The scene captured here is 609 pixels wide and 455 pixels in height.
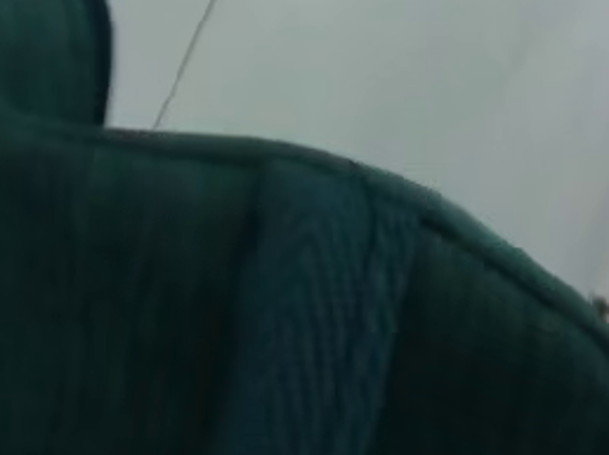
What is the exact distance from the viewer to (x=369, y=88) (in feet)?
2.612

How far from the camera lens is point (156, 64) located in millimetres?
628

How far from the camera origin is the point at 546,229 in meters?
1.117

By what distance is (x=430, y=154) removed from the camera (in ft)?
2.937

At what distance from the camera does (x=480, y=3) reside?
0.875m

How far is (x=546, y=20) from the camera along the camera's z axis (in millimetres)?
968

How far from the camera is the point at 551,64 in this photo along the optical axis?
39.57 inches

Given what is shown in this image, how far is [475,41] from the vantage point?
34.97 inches
